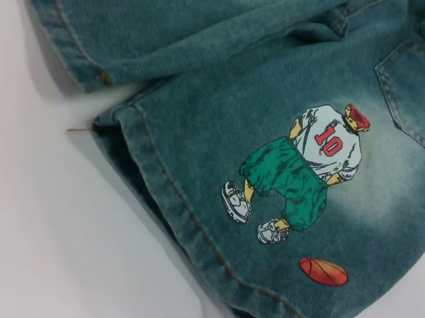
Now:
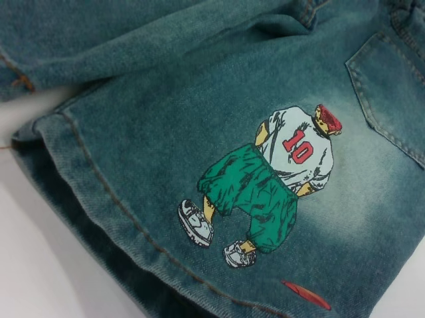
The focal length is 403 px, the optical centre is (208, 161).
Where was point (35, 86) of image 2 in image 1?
[112, 81]
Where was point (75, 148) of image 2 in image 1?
[143, 136]
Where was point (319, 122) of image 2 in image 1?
[349, 119]
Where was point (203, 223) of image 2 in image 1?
[242, 202]
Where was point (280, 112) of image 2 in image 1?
[313, 109]
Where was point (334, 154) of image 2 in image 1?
[362, 149]
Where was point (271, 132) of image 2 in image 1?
[304, 127]
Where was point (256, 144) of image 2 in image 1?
[291, 137]
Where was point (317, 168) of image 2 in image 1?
[346, 161]
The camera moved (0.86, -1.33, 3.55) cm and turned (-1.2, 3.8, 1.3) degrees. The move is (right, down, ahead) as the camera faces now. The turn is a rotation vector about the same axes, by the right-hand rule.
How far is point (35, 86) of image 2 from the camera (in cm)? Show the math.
Same point in image 1: (112, 81)
Lens distortion: small
With the camera's turn undone = (112, 81) rotated by (1.2, -3.8, -1.3) degrees = (81, 73)
Shift in x = 81 - 35 = 46 px
Pixels from centre = 81 - 208 = -127 px
Depth = (focal length × move right - pixels from centre × move ahead) / shift = (403 × 0.86 - (-127) × 3.55) / 46 = (346.58 - (-450.85)) / 46 = 797.43 / 46 = 17.3 cm
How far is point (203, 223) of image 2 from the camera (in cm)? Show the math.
Same point in image 1: (242, 202)
Lens distortion: small
With the camera's turn undone = (242, 202) rotated by (1.2, -3.8, -1.3) degrees = (216, 193)
Shift in y = 193 - 223 = -30 px
Pixels from centre = 193 - 161 = 32 px
Depth = (focal length × move down - pixels from centre × move ahead) / shift = (403 × (-1.33) - 32 × 3.55) / (-30) = (-535.99 - 113.6) / (-30) = -649.59 / (-30) = 21.7 cm
